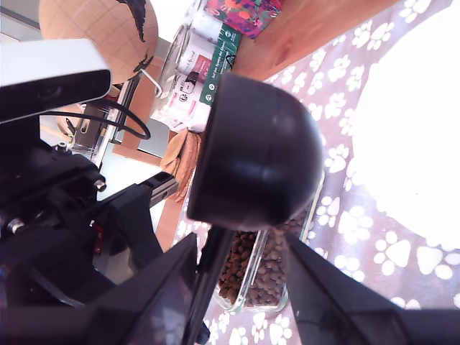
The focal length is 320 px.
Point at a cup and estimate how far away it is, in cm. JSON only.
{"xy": [255, 151], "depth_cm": 8.1}
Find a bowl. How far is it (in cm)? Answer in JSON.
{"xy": [417, 129], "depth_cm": 27.4}
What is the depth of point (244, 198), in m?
0.085
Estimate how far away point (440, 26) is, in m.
0.287
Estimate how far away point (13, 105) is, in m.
0.140
